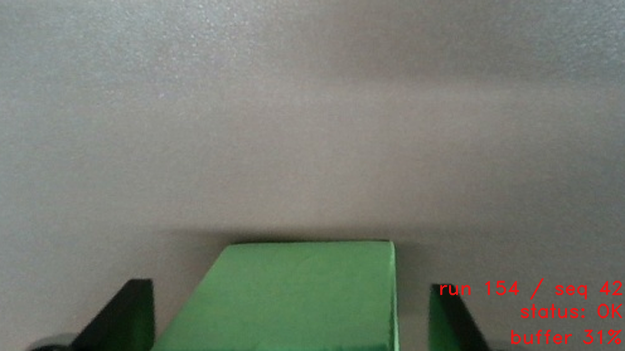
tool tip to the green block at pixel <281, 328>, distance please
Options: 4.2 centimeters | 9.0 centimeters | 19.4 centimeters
4.2 centimeters
